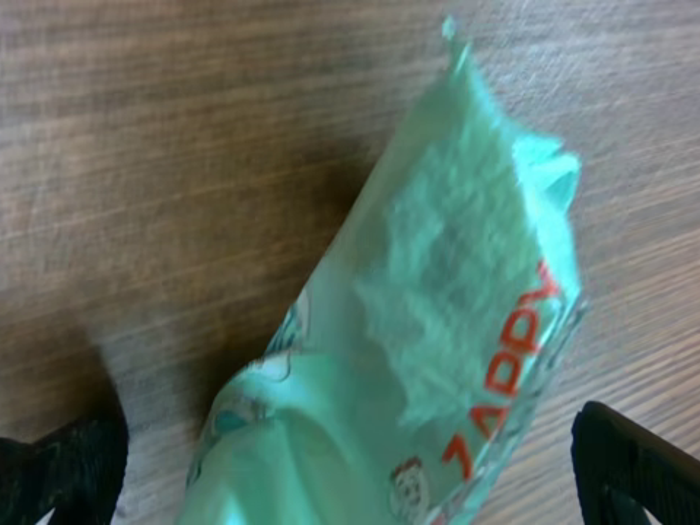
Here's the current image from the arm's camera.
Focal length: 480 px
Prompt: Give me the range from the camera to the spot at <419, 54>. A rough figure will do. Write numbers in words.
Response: Ten centimetres

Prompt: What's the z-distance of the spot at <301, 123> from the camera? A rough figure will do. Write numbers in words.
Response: Nine centimetres

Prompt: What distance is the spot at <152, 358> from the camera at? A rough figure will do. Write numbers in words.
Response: Ten centimetres

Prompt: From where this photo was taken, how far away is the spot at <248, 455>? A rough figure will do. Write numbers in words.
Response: Nine centimetres

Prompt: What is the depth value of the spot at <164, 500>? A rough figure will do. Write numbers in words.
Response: Eleven centimetres

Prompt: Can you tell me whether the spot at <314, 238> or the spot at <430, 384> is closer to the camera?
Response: The spot at <430, 384>

